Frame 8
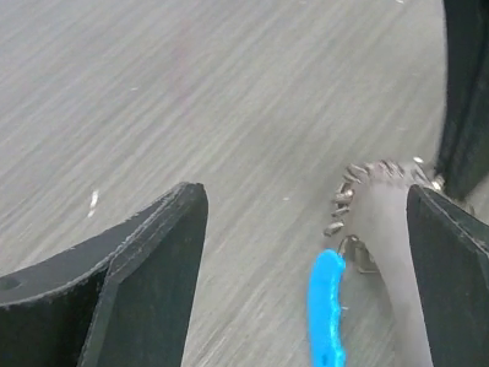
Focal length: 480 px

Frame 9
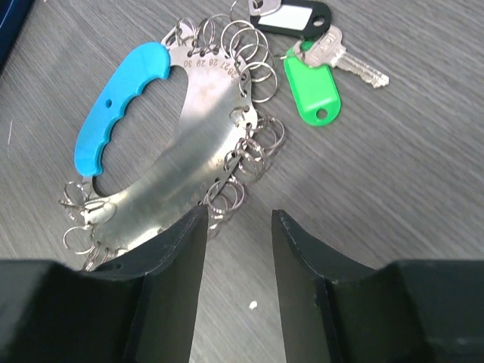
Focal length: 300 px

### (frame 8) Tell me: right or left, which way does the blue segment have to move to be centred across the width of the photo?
Left.

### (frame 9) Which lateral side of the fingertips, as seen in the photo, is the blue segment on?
Left.

